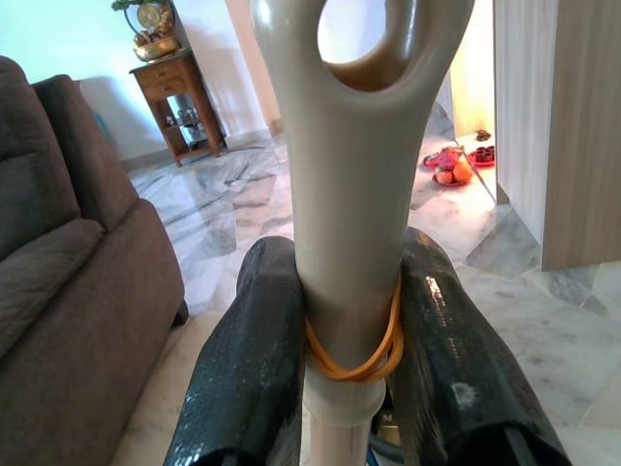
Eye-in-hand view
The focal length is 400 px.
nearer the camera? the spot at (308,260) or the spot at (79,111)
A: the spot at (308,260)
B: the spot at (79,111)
A
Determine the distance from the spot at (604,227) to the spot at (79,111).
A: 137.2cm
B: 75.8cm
A
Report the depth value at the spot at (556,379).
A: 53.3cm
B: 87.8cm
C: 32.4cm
B
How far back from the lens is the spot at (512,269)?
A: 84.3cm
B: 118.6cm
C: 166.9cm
B
